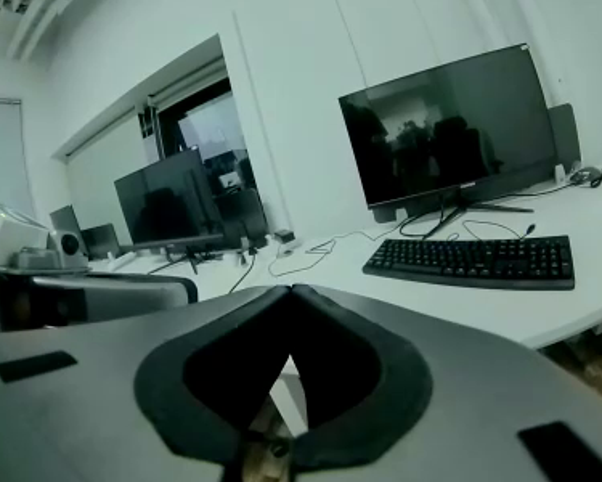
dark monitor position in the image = (x=451, y=134)
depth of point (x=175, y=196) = 36 in
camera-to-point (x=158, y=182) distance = 36 in
